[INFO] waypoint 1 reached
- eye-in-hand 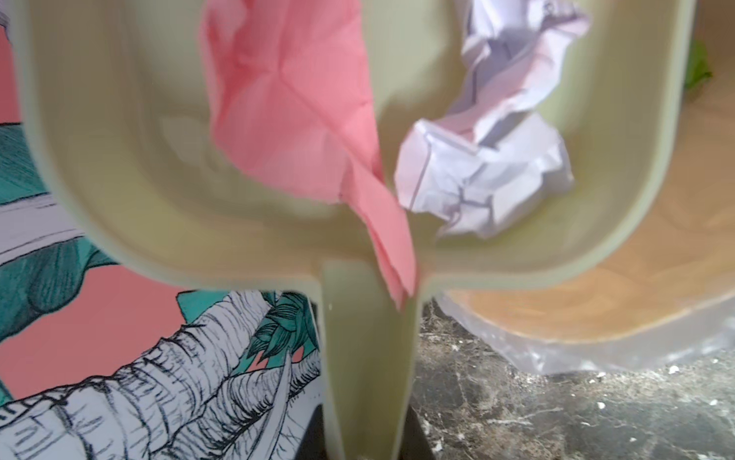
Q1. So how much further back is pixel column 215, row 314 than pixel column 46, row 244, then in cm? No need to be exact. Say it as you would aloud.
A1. Twelve centimetres.

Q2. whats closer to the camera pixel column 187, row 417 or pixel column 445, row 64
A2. Pixel column 445, row 64.

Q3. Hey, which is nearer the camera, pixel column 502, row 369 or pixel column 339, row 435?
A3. Pixel column 339, row 435.

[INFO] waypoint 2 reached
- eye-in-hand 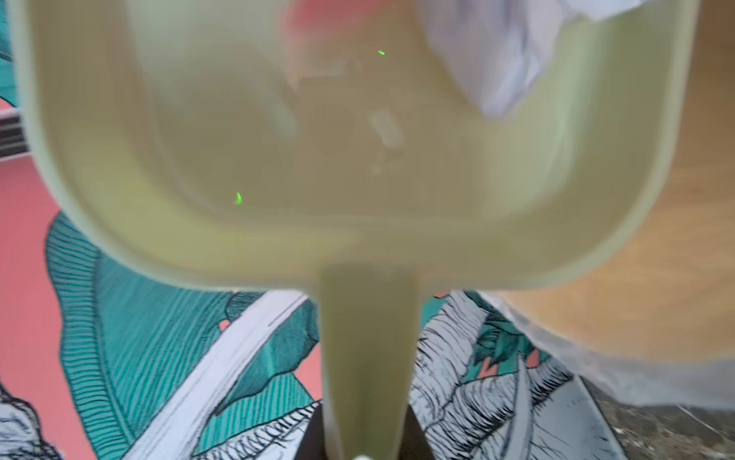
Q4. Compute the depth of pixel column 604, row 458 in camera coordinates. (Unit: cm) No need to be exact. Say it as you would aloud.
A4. Forty-six centimetres.

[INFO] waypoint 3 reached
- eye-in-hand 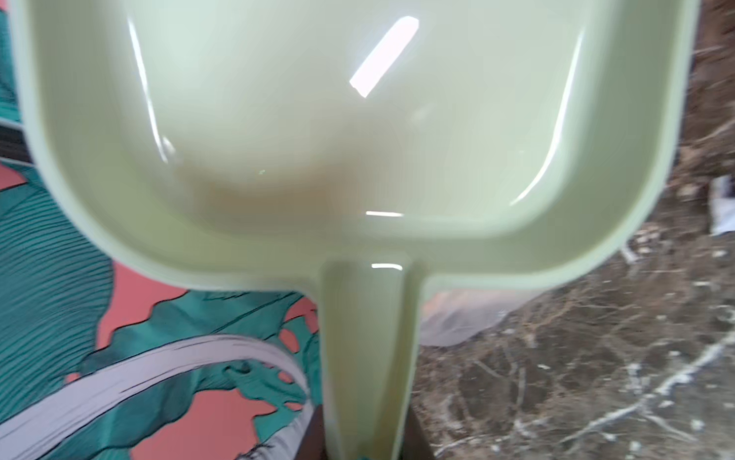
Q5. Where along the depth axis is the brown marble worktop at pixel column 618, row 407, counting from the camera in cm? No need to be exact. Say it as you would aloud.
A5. Thirty-four centimetres.

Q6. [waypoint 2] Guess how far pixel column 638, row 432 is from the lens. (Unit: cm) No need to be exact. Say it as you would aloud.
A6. Thirty-eight centimetres.

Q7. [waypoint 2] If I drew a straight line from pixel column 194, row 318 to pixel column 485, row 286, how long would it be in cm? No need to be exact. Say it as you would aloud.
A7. Forty-one centimetres.

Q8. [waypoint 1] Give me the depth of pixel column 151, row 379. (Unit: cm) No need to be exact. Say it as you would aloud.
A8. Thirty-four centimetres.

